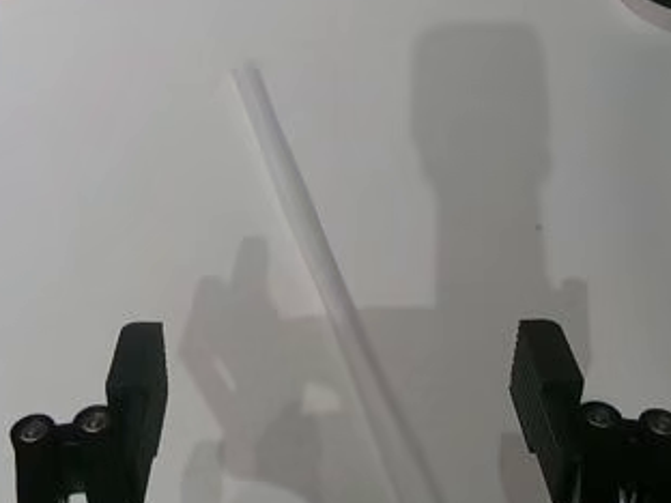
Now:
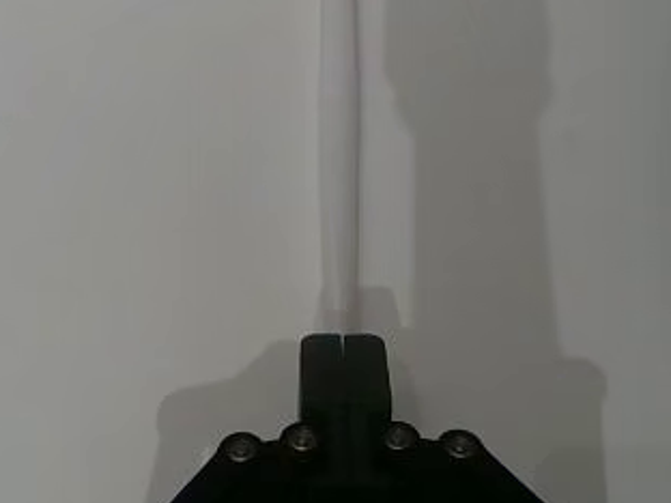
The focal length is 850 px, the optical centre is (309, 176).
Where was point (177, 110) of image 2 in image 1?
[209, 268]
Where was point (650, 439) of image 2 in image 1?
hidden
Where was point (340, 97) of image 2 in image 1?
[343, 230]
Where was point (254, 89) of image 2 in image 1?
[270, 237]
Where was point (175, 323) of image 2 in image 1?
[238, 447]
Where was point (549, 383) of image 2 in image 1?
hidden
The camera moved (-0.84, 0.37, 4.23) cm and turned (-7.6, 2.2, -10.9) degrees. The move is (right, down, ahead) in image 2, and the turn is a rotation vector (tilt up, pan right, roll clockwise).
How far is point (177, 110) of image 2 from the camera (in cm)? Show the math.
Same point in image 1: (209, 268)
Lens distortion: small
With the camera's turn undone = (209, 268) rotated by (7.6, -2.2, 10.9) degrees = (171, 132)
Shift in y = 132 − 110 = 22 px
Pixels from centre = 132 − 176 = -44 px
Depth = (focal length × move down − pixels from centre × move ahead) / shift = (850 × 0.37 − (-44) × 4.23) / 22 = (314.5 − (-186.12)) / 22 = 500.62 / 22 = 22.8 cm
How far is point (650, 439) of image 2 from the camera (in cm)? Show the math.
Same point in image 1: hidden, so can't triangulate
Depth by eye ≈ 18.1 cm
